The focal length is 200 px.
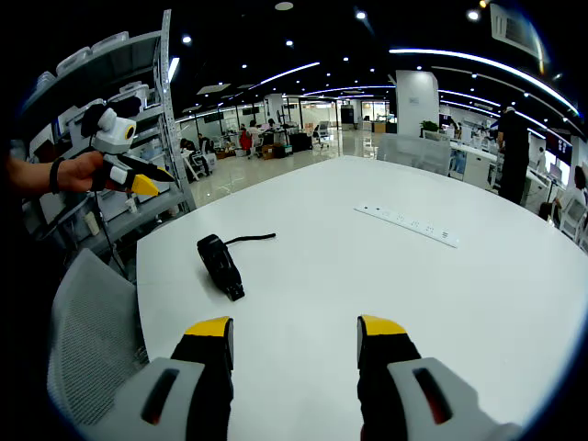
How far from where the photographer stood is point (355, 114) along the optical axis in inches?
204.94

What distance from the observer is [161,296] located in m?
0.302

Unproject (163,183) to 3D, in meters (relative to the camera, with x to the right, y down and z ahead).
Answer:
(-0.900, -0.292, 1.056)

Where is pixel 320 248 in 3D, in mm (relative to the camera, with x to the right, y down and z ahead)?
(46, 44, 394)

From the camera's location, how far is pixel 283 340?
23.1cm

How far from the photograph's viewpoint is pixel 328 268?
343 millimetres

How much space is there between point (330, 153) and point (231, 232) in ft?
14.777

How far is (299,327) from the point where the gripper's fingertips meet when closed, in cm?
14.5

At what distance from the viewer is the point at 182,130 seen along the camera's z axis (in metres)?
4.816

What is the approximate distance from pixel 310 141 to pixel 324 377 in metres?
5.626

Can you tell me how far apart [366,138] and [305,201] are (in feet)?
17.870

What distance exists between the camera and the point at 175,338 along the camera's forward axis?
0.742ft

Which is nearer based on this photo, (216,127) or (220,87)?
(220,87)

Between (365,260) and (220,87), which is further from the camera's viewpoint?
(220,87)

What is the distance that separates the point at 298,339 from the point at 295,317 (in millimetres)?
37

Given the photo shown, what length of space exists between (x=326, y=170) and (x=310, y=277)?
0.651m

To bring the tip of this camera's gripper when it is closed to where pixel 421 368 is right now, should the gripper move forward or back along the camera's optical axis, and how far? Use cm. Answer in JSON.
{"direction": "back", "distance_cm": 7.9}

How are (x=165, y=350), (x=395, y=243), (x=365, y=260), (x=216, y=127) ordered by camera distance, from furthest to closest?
(x=216, y=127) → (x=395, y=243) → (x=365, y=260) → (x=165, y=350)

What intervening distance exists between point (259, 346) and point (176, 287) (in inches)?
8.71

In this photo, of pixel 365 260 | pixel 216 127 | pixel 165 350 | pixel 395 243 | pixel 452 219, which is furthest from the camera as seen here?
pixel 216 127

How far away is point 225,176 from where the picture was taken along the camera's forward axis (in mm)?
3816

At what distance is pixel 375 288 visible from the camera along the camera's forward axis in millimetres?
288

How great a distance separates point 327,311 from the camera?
0.871ft

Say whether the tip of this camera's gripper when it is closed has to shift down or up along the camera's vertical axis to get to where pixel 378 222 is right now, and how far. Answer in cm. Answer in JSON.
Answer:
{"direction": "up", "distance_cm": 7.2}

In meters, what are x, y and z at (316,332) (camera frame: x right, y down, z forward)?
(0.026, 0.144, 0.238)

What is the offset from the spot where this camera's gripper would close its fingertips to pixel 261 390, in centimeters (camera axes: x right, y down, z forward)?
(-4.7, 13.3, 4.3)

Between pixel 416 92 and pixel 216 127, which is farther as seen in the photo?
pixel 216 127
